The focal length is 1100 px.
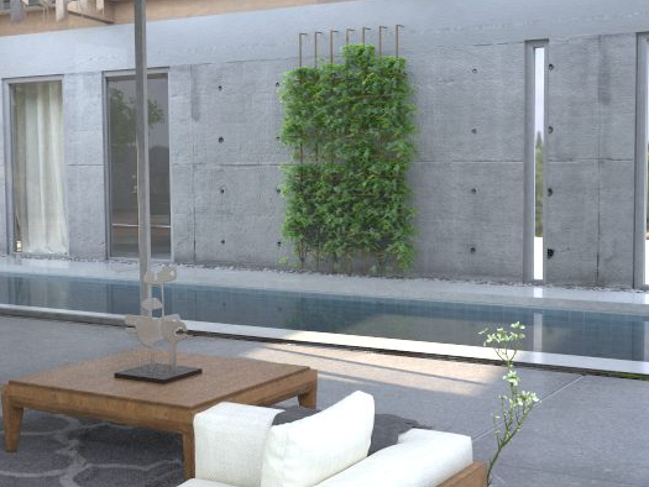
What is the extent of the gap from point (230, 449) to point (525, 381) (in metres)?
3.44

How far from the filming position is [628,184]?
11.0 meters

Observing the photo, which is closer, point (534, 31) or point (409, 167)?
point (534, 31)

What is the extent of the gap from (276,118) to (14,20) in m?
8.62

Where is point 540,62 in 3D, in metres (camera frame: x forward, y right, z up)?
(11.36, 2.18, 1.84)

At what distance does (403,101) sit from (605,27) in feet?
7.06

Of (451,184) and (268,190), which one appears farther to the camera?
(268,190)

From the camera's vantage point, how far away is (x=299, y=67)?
12378mm

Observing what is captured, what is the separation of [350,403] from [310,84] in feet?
31.0

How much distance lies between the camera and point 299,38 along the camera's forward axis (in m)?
12.4

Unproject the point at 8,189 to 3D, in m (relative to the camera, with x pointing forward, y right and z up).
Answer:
(9.42, -2.77, 0.47)

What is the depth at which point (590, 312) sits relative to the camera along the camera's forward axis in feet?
32.9

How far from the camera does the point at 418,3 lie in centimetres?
1187

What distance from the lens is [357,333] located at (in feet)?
29.2

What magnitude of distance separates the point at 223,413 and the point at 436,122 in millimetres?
8482

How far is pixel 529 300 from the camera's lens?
10.5 metres

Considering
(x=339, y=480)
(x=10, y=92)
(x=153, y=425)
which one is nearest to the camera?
(x=339, y=480)

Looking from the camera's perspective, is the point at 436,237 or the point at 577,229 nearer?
the point at 577,229

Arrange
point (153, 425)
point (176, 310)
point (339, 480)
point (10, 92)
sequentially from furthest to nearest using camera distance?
1. point (176, 310)
2. point (10, 92)
3. point (153, 425)
4. point (339, 480)

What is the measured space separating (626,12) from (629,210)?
1.90 m

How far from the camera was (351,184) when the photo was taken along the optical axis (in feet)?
40.0

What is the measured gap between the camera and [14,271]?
373 inches

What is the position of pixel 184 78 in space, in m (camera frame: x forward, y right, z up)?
(13.46, -1.73, 2.04)
